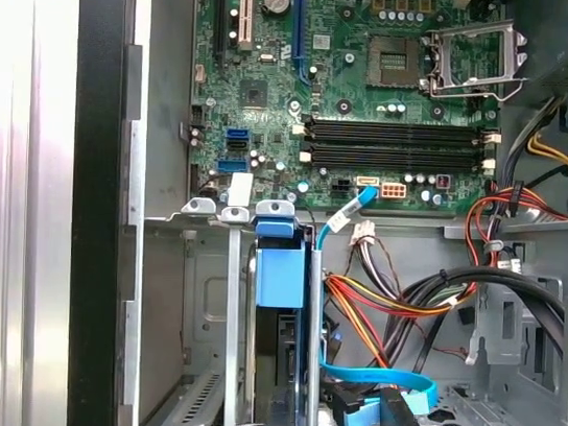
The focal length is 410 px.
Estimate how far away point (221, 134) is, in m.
0.327
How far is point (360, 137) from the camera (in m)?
0.325
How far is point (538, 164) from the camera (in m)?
0.346
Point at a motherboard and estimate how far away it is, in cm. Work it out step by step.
Location: (314, 102)
Edges: (193, 90), (497, 102)
Span in the image = √((497 - 193)² + (102 - 90)²) = 304 px
True span ≈ 24.6 cm
Depth = focal length × true span / span in the image = 410 × 24.6 / 304 = 33.2 cm
